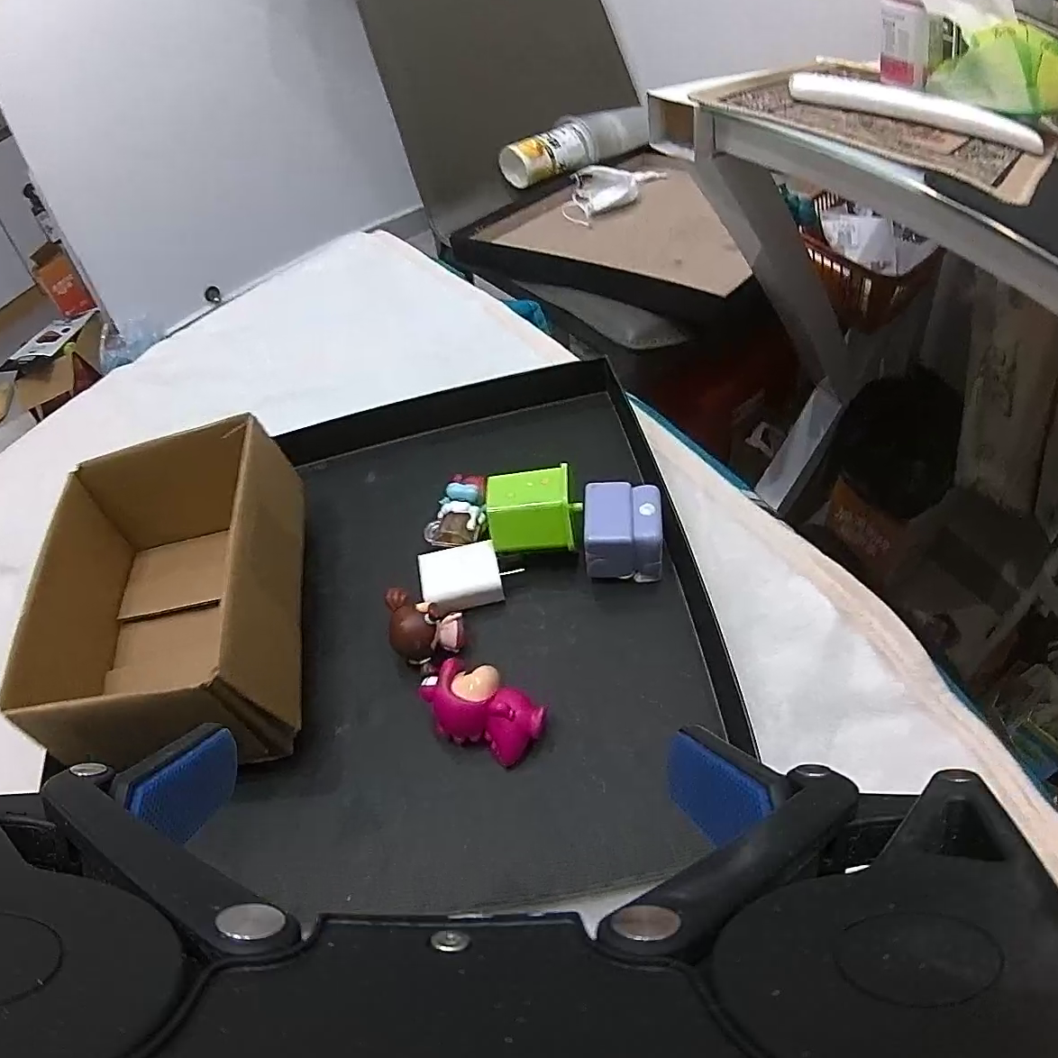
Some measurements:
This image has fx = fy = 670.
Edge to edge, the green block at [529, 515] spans 5.0 cm.
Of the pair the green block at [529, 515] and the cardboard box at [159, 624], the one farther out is the cardboard box.
